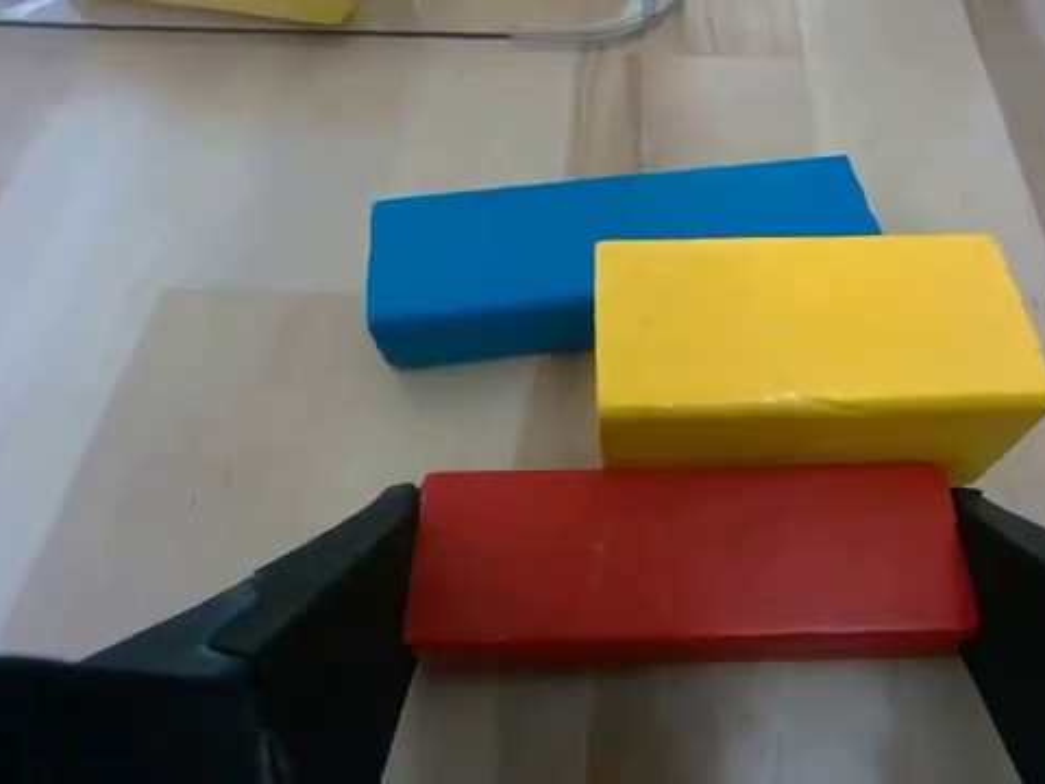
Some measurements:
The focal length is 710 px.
Question: Estimate the actual length of the red block. Roughly is fine. Reply in plain English.
Answer: My estimate is 3 inches.

Question: Any idea how wide the red block is? Roughly is fine. Reply in plain English.
Answer: roughly 1 inch

